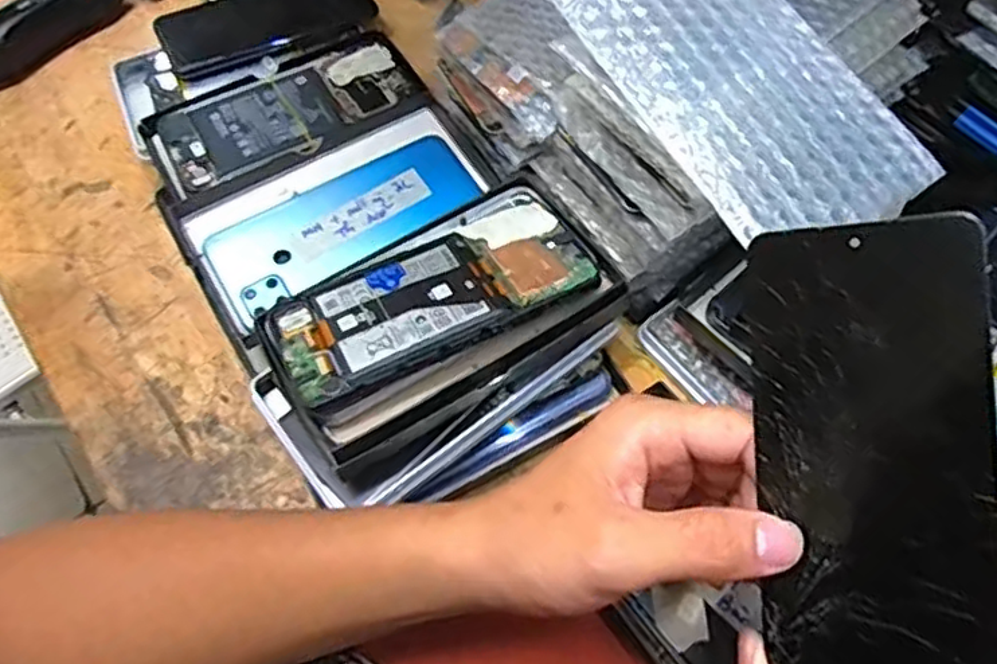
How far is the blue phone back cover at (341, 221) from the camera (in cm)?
46.8
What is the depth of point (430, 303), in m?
0.39
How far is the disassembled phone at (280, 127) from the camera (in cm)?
51.2
